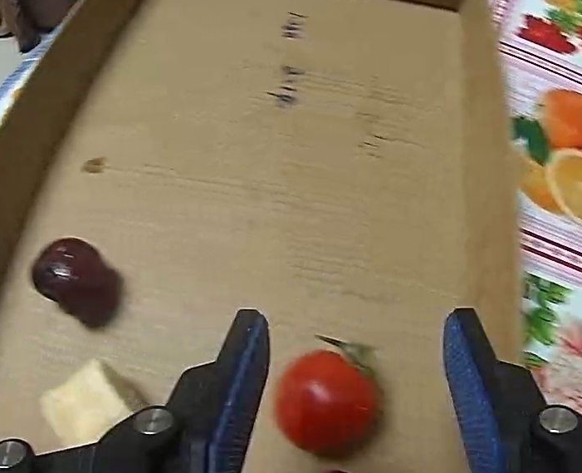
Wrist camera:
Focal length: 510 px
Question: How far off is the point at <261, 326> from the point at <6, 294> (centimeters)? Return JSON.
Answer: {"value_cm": 14}

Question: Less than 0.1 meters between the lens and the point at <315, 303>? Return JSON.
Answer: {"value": false}

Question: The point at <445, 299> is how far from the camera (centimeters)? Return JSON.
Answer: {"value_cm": 20}

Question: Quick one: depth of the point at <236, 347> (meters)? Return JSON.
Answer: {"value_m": 0.11}

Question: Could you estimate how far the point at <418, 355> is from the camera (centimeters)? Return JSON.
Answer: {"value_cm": 19}

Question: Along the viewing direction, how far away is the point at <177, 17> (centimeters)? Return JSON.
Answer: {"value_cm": 27}

